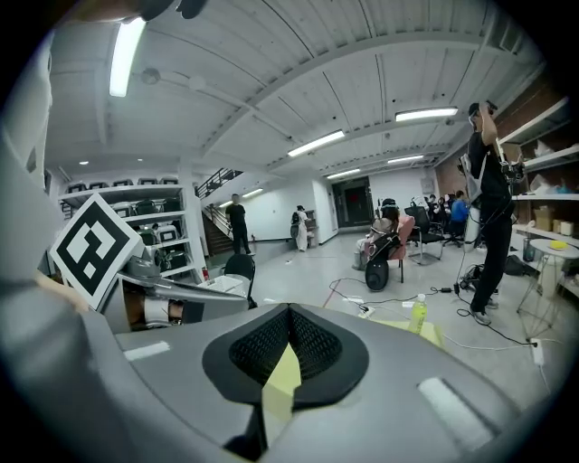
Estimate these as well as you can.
What's the depth to the surface at x=342, y=119?
A: 111 centimeters
B: 408 centimeters
C: 213 centimeters
=> C: 213 centimeters
What's the depth to the surface at x=353, y=259?
A: 273 centimeters
B: 191 centimeters
C: 134 centimeters
=> A: 273 centimeters
What's the depth to the surface at x=213, y=150?
A: 255 centimeters
B: 121 centimeters
=> A: 255 centimeters
What's the depth to the surface at x=216, y=237?
A: 433 centimeters
B: 218 centimeters
=> A: 433 centimeters
What's the depth to the surface at x=301, y=275?
A: 349 centimeters
B: 173 centimeters
C: 245 centimeters
=> C: 245 centimeters
What's the depth to the surface at x=324, y=216?
A: 516 centimeters
B: 1577 centimeters
C: 295 centimeters
D: 902 centimeters
=> A: 516 centimeters
Determine the distance from the surface at x=216, y=237 to the surface at x=301, y=275.
A: 335 centimeters
B: 159 centimeters
C: 36 centimeters
D: 75 centimeters
=> A: 335 centimeters
